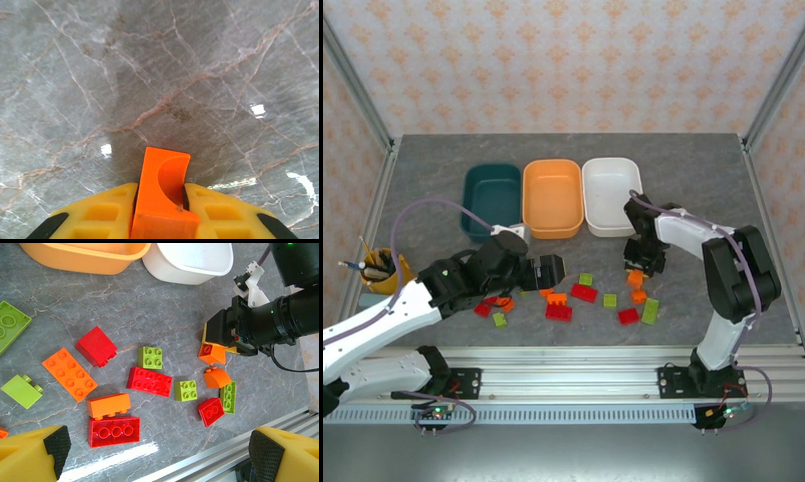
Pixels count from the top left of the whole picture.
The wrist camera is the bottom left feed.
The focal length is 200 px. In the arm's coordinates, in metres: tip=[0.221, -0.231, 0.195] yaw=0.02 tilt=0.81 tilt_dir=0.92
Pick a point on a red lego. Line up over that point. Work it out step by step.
Red lego: pixel (113, 431)
Spot straight below the gripper: (81, 409)
Offset right in the picture ≈ 0.035 m
Offset up in the picture ≈ -0.028 m
Picture right, in the arm's axes = (cos(yaw), sin(yaw)) = (cos(0.02), sin(0.02)) = (1.000, 0.020)
Picture up, in the arm's axes = (-sin(yaw), cos(yaw)) = (-0.020, 1.000)
Move = offset right × picture right + offset up × picture up = 0.035 × (1.000, 0.020) + (-0.028) × (-0.020, 1.000) = (0.036, -0.027) m
Target = tip + move = (0.221, -0.231) + (0.036, -0.027) = (0.257, -0.258) m
Distance to move = √(0.036² + (-0.027)²) = 0.045 m
Lined up already (within 0.02 m)? 0.045 ≥ 0.02, so no
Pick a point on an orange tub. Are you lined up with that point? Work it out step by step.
Orange tub: pixel (85, 255)
Spot straight below the gripper: (81, 409)
Offset right in the picture ≈ -0.017 m (as if seen from straight overhead; perspective puts the point's pixel right of the landing spot)
Offset up in the picture ≈ 0.171 m
Picture right, in the arm's axes = (cos(yaw), sin(yaw)) = (cos(0.02), sin(0.02)) = (1.000, 0.020)
Picture up, in the arm's axes = (-sin(yaw), cos(yaw)) = (-0.020, 1.000)
Move = offset right × picture right + offset up × picture up = -0.017 × (1.000, 0.020) + 0.171 × (-0.020, 1.000) = (-0.020, 0.171) m
Target = tip + move = (0.221, -0.231) + (-0.020, 0.171) = (0.201, -0.060) m
Distance to move = √((-0.020)² + 0.171²) = 0.172 m
Lined up (within 0.02 m)? 0.172 ≥ 0.02, so no
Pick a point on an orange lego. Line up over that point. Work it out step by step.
Orange lego: pixel (212, 353)
Spot straight below the gripper: (81, 409)
Offset right in the picture ≈ 0.203 m
Offset up in the picture ≈ 0.087 m
Picture right, in the arm's axes = (cos(yaw), sin(yaw)) = (cos(0.02), sin(0.02)) = (1.000, 0.020)
Picture up, in the arm's axes = (-sin(yaw), cos(yaw)) = (-0.020, 1.000)
Move = offset right × picture right + offset up × picture up = 0.203 × (1.000, 0.020) + 0.087 × (-0.020, 1.000) = (0.201, 0.091) m
Target = tip + move = (0.221, -0.231) + (0.201, 0.091) = (0.422, -0.140) m
Distance to move = √(0.201² + 0.091²) = 0.221 m
Lined up already (within 0.02 m)? 0.221 ≥ 0.02, so no
